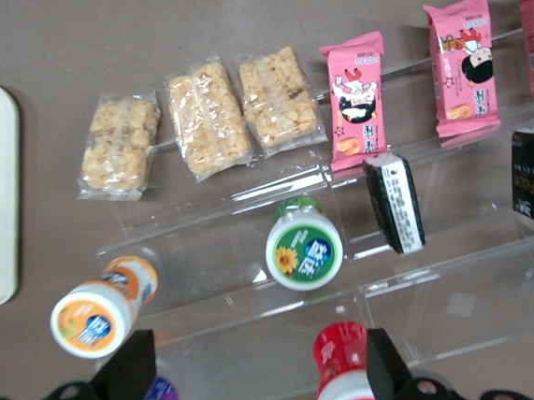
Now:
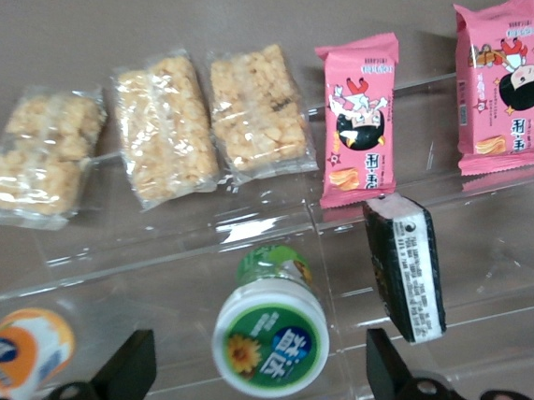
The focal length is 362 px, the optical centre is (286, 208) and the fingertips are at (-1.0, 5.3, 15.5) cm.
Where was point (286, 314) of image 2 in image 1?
[312, 231]
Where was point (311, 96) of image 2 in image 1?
[319, 84]
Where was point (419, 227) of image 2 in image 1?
[400, 171]
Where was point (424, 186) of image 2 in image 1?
[411, 148]
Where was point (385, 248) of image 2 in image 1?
[378, 188]
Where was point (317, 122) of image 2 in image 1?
[324, 105]
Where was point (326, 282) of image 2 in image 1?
[340, 224]
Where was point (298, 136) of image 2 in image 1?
[311, 116]
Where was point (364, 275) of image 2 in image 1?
[369, 223]
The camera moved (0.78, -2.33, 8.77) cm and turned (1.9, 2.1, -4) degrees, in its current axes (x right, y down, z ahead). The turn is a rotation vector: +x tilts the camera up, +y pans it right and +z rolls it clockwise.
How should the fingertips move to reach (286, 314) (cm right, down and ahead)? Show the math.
In image 1: (312, 231)
Lens distortion: small
Corrected for the turn = (312, 231) rotated by (-1.9, -2.1, 4) degrees = (297, 244)
Parallax in y = 244 - 314 = -70 px
Pixels from centre = 244 - 208 = 36 px
Depth = (focal length × move down - pixels from centre × move ahead) / parallax = (362 × (-2.33) - 36 × 8.77) / (-70) = (-843.46 - 315.72) / (-70) = -1159.18 / (-70) = 16.6 cm
Right of the camera = (x - centre x) × depth / focal length = (286 - 286) × 16.6 / 362 = 0.0 cm
Down from the camera = (y - centre y) × depth / focal length = (314 - 208) × 16.6 / 362 = 4.9 cm
From the fingertips = (right, down, depth) - fingertips = (0.0, 4.9, 16.6) - (-1.0, 5.3, 15.5) = (1.0, -0.4, 1.1) cm
Between the fingers? maybe
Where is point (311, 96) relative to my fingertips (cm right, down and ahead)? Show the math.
In image 1: (319, 84)
Lens distortion: small
Corrected for the turn = (319, 84) rotated by (-1.9, -2.1, 4) degrees = (313, 100)
Parallax in y = 100 - 96 = 4 px, too small to triangulate
Estimated depth ≈ 31.1 cm
Right of the camera = (x - centre x) × depth / focal length = (311 - 286) × 31.1 / 362 = 2.1 cm
Down from the camera = (y - centre y) × depth / focal length = (96 - 208) × 31.1 / 362 = -9.6 cm
From the fingertips = (right, down, depth) - fingertips = (2.1, -9.6, 31.1) - (-1.0, 5.3, 15.5) = (3.1, -14.9, 15.6) cm
Between the fingers? no
